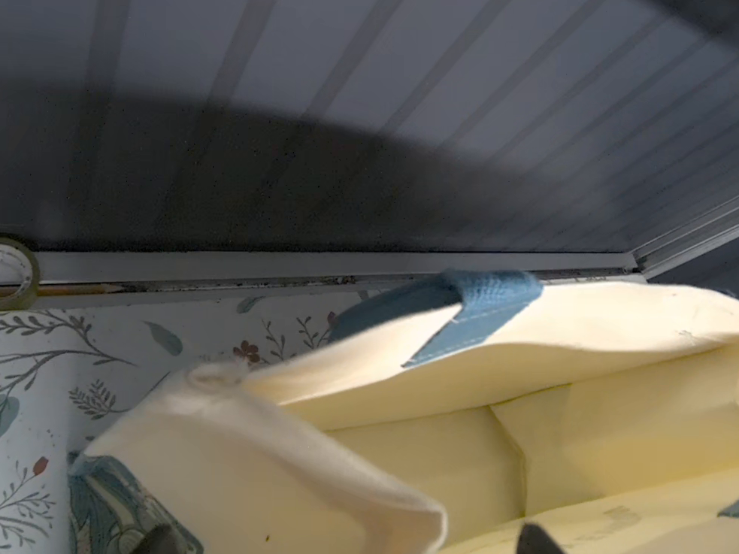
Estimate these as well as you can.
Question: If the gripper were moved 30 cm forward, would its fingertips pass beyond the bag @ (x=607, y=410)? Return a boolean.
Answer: True

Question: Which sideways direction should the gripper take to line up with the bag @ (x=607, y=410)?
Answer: right

